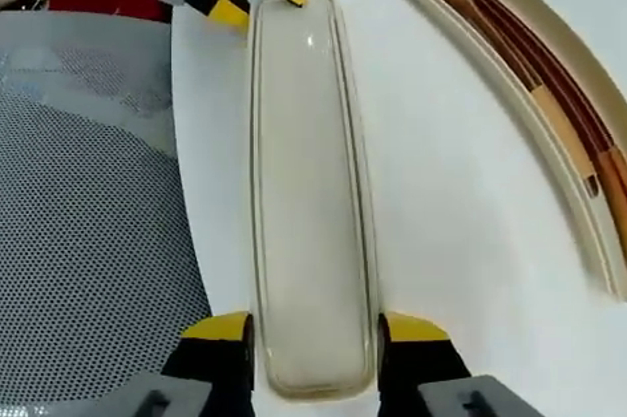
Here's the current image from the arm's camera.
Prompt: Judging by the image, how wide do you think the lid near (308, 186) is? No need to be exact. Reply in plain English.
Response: A gripper closing on the lid near (308, 186) needs an opening of about 0.05 m.

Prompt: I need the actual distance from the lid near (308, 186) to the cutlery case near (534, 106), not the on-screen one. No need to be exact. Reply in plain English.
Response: Going straight from the lid near (308, 186) to the cutlery case near (534, 106) covers 0.11 m.

